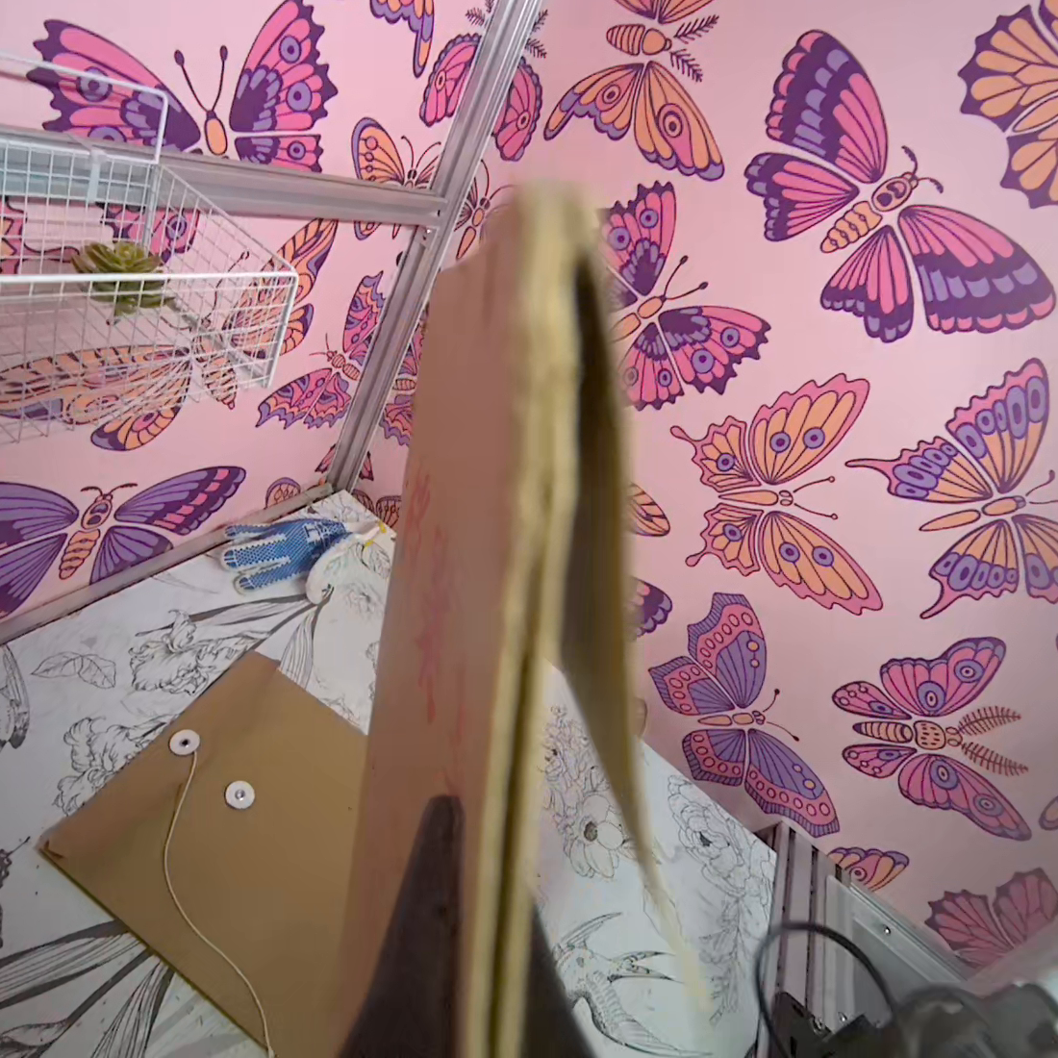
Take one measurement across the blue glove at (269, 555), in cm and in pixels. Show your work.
True size ≈ 12.8 cm
Edges: (221, 560), (327, 550)
Size in pixels = √((327 − 221)² + (560 − 550)²) = 106 px
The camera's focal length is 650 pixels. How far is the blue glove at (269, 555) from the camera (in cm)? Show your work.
Distance = focal length × true size / size in pixels = 650 × 12.8 / 106 = 78.5 cm
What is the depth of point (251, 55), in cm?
51.4
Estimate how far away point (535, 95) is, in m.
0.738
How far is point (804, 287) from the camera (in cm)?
65.2
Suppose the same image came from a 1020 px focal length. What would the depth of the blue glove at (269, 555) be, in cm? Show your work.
Distance = focal length × true size / size in pixels = 1020 × 12.8 / 106 = 123.2 cm
